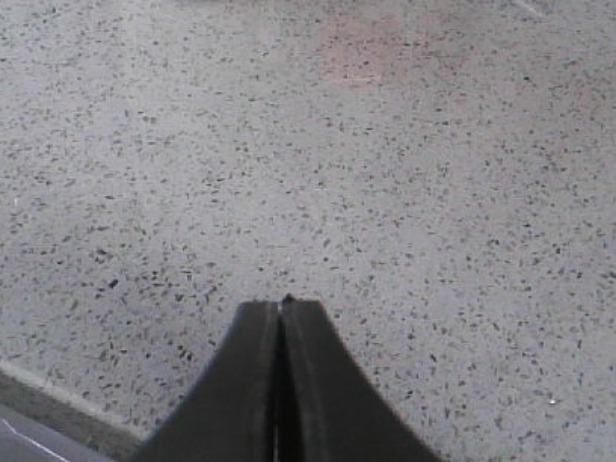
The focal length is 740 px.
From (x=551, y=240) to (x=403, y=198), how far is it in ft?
0.197

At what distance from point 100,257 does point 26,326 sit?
3.5 cm

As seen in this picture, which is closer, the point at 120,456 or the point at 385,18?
the point at 120,456

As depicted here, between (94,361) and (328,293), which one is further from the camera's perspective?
(328,293)

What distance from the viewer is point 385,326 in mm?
267

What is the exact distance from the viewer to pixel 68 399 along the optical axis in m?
0.240

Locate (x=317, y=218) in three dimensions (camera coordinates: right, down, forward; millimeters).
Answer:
(4, -5, 294)

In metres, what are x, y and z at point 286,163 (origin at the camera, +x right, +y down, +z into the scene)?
(-0.009, -0.028, 0.308)

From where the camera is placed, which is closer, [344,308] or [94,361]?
[94,361]

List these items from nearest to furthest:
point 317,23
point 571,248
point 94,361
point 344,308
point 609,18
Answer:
point 94,361, point 344,308, point 571,248, point 317,23, point 609,18

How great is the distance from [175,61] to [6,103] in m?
0.076

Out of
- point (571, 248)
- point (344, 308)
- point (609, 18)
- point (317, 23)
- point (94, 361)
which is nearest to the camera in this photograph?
point (94, 361)

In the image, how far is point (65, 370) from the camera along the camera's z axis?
0.807 ft

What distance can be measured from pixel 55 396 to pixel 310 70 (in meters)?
0.184

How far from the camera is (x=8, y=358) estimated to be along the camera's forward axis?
0.246m

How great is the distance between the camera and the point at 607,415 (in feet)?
0.850

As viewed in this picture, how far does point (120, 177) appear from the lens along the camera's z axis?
293 mm

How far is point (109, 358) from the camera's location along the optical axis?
25.0 cm

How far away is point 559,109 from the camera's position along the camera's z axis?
13.80 inches

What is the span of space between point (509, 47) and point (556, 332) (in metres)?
0.161

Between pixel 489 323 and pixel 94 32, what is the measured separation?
217 mm

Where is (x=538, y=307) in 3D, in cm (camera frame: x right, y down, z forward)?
(8.5, 2.8, 28.2)

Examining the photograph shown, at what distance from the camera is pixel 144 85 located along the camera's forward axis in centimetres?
32.4
